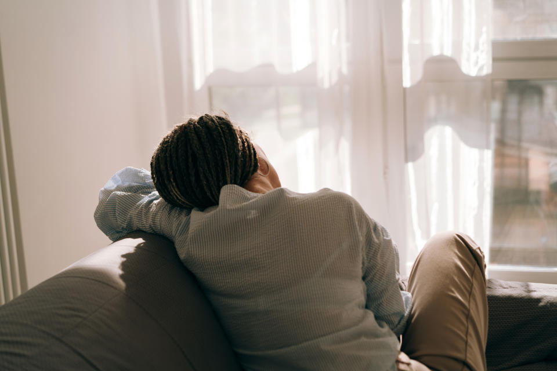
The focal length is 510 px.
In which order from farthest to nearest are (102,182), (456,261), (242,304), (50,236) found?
(102,182), (50,236), (456,261), (242,304)

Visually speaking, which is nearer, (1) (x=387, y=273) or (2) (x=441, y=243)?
(1) (x=387, y=273)

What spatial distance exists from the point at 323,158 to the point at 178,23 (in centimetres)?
85

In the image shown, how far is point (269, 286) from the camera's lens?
90 centimetres

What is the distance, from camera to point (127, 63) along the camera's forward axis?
2.15m

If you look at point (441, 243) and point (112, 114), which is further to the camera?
point (112, 114)

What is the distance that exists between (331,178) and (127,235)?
1208 millimetres

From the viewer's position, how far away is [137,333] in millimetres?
759

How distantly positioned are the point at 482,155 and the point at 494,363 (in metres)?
0.96

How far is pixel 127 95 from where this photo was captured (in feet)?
7.01

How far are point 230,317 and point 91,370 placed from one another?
320 millimetres

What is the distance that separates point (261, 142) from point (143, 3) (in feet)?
2.55

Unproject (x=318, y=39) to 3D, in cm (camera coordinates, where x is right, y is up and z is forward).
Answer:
(16, 60, 207)

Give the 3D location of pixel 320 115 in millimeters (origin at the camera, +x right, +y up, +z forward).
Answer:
(175, 293, 2113)

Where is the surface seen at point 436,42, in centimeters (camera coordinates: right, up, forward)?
(62, 56, 200)

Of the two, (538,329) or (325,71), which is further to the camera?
(325,71)

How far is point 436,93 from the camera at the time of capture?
205 cm

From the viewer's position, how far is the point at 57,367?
0.65 m

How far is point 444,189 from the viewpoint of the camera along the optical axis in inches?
82.6

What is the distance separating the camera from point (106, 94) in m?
1.99

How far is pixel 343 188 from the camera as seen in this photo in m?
2.15

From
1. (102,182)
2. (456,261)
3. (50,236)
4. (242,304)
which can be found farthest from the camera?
(102,182)

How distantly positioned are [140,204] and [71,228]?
766mm
